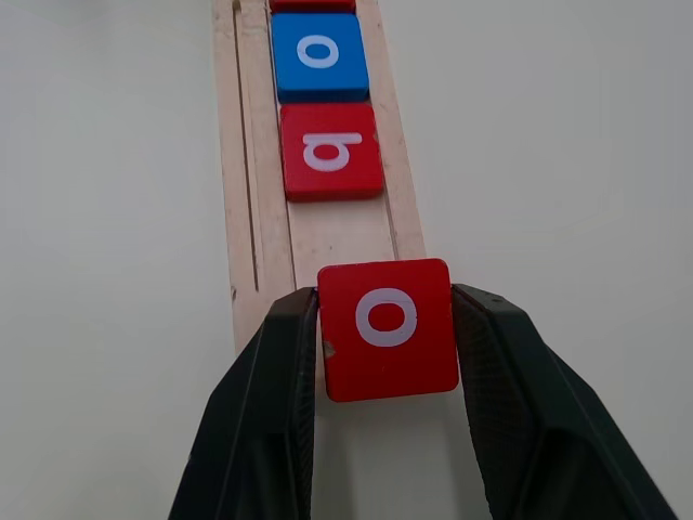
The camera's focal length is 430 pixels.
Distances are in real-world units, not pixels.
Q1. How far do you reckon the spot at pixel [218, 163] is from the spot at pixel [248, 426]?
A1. The estimated distance from the spot at pixel [248, 426] to the spot at pixel [218, 163] is 10.0 cm.

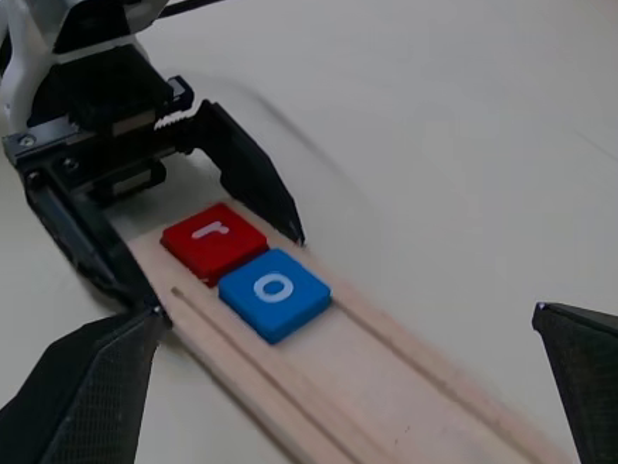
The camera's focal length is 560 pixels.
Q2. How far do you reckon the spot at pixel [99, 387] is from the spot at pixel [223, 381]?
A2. The estimated distance from the spot at pixel [223, 381] to the spot at pixel [99, 387] is 12.2 cm.

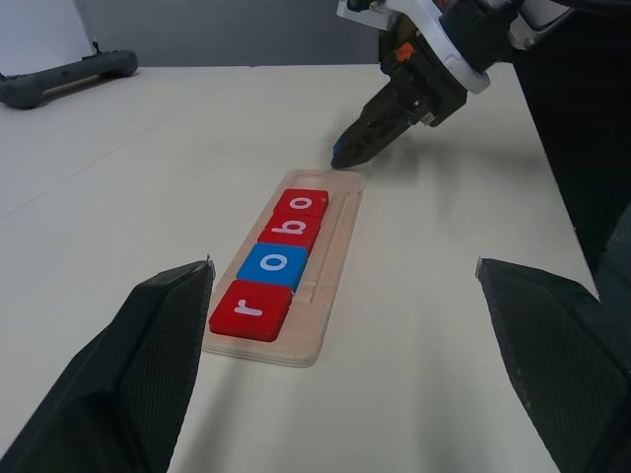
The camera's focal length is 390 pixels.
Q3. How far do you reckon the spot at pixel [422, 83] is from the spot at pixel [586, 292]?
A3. The estimated distance from the spot at pixel [586, 292] to the spot at pixel [422, 83] is 23.0 cm.

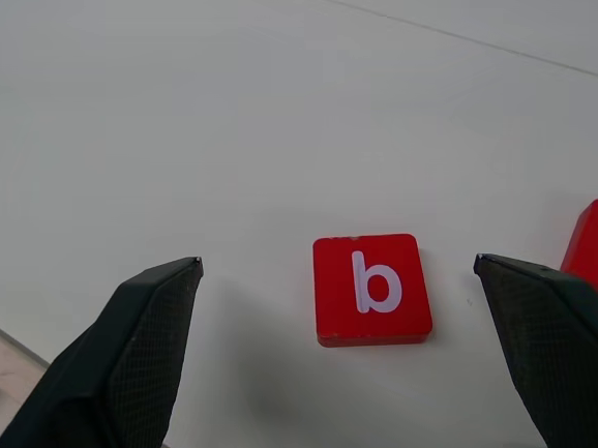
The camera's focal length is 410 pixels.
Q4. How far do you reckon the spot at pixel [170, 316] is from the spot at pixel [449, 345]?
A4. The estimated distance from the spot at pixel [449, 345] to the spot at pixel [170, 316] is 7.4 cm.

